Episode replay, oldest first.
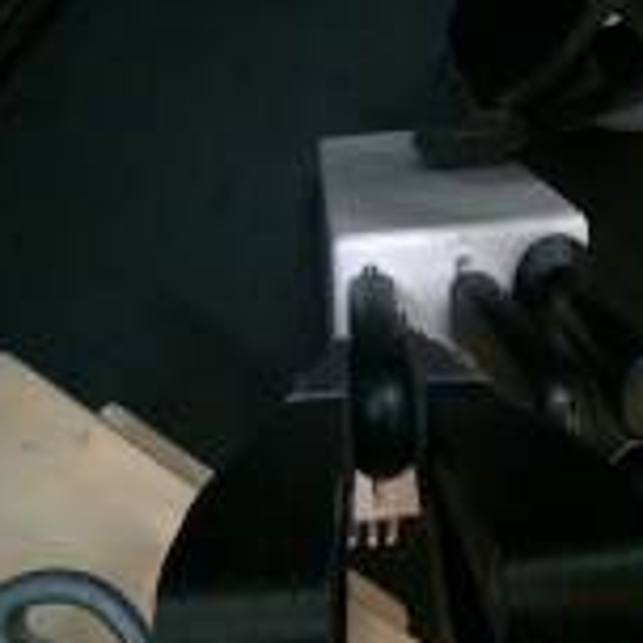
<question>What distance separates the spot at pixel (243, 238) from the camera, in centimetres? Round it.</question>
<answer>The depth is 32 centimetres.</answer>
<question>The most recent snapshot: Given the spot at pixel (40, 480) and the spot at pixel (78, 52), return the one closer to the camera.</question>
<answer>The spot at pixel (40, 480), by the look of it.</answer>
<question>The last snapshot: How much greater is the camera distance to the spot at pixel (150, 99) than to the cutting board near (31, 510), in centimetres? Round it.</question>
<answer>The spot at pixel (150, 99) is 15 centimetres farther back.</answer>
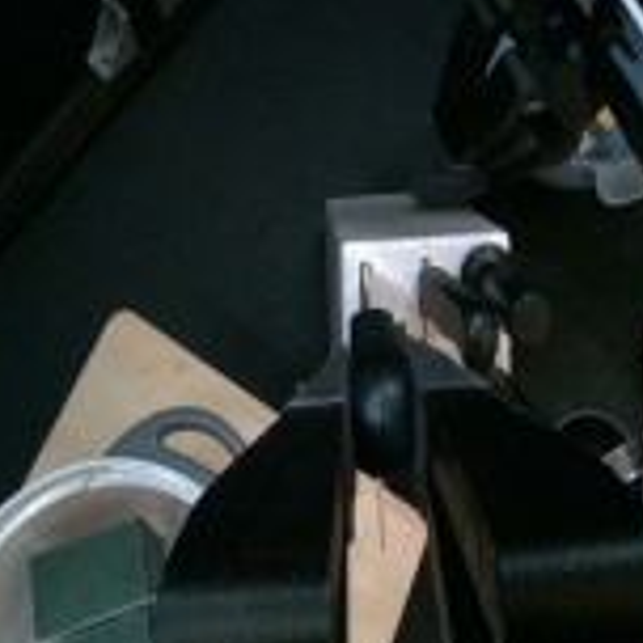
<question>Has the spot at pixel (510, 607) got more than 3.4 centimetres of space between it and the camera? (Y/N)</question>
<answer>Y</answer>
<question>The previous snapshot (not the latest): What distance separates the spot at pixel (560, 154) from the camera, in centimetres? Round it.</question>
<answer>32 centimetres.</answer>
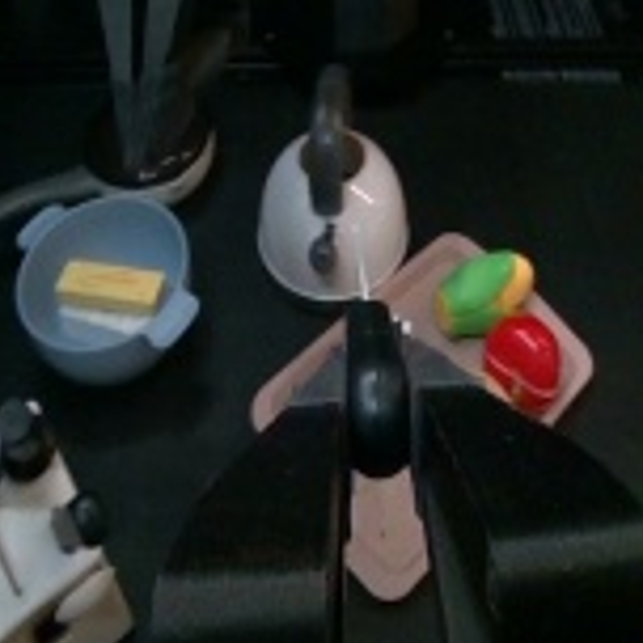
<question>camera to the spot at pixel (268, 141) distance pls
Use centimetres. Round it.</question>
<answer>Somewhere near 63 centimetres.</answer>
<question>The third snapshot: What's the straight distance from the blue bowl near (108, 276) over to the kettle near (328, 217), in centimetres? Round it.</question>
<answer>16 centimetres or so.</answer>
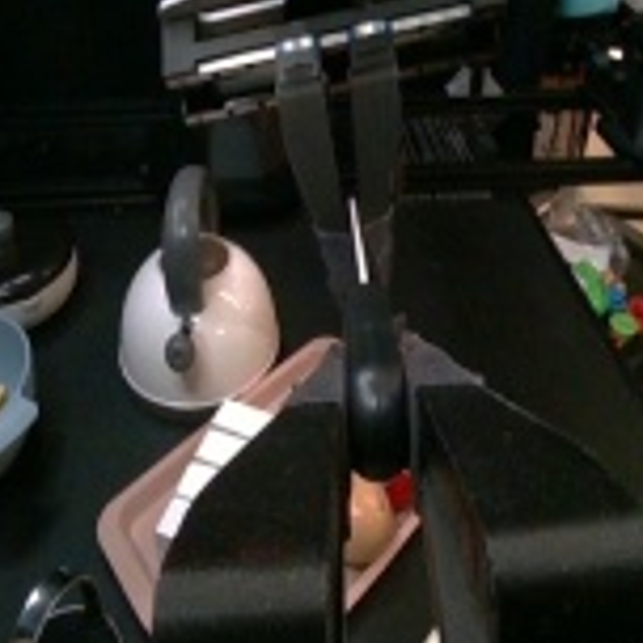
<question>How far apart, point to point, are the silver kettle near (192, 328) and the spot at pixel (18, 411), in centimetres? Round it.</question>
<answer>That's roughly 11 centimetres.</answer>
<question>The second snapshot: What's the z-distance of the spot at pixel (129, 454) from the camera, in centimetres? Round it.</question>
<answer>Depth: 22 centimetres.</answer>
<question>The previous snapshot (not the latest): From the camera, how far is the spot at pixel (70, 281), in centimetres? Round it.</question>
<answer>About 49 centimetres.</answer>
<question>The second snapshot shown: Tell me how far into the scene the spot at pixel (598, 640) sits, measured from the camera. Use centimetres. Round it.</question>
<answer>The depth is 7 centimetres.</answer>
